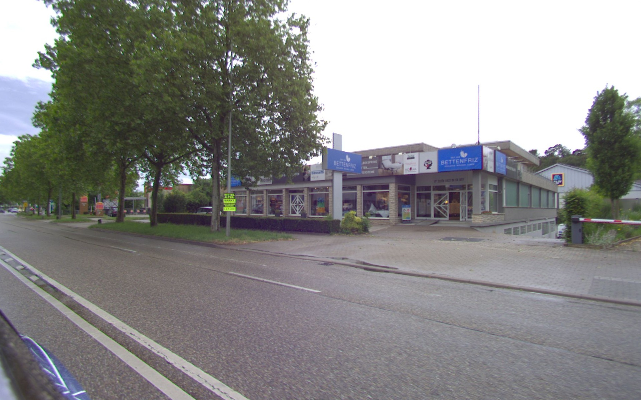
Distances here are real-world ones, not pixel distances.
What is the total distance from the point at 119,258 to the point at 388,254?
349 inches

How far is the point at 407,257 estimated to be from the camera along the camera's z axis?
1088cm

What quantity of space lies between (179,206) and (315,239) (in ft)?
73.4

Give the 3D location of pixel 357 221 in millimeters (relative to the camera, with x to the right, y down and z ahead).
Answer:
(2421, 1281, 19225)

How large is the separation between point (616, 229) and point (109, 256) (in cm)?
1927

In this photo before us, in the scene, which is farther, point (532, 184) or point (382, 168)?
point (532, 184)

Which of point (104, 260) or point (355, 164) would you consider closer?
point (104, 260)

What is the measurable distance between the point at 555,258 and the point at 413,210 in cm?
1722

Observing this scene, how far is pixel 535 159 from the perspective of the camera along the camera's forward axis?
149 ft

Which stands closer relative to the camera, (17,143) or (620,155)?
(620,155)

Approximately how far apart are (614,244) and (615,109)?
277 inches

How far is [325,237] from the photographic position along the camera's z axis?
1766cm

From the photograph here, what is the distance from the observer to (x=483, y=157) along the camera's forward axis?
20.7 meters

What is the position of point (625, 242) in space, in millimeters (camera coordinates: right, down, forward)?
(11007, 1509, 11824)

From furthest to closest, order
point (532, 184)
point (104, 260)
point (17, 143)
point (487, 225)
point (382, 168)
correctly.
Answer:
1. point (17, 143)
2. point (532, 184)
3. point (382, 168)
4. point (487, 225)
5. point (104, 260)

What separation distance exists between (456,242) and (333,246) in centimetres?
526

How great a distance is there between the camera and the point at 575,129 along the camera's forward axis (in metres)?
19.0

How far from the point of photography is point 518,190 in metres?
30.0

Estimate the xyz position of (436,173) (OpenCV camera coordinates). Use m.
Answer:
(8.22, -1.71, 22.67)

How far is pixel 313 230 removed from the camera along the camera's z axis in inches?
742

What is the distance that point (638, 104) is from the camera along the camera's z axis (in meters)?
17.8

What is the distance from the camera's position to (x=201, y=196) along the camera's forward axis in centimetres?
4646

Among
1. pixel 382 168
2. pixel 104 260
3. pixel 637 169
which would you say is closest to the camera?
pixel 104 260
